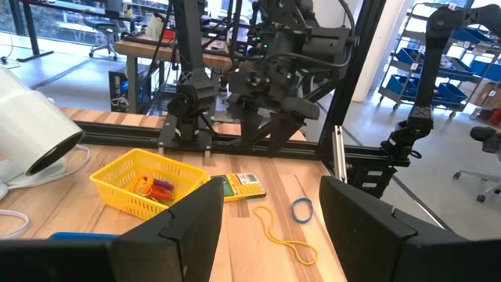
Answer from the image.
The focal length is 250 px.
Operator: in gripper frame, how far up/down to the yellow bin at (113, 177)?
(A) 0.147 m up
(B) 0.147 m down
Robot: (B)
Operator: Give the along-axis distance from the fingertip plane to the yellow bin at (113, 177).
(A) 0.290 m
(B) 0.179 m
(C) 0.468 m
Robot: (A)
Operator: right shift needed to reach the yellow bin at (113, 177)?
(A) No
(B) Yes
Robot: (A)
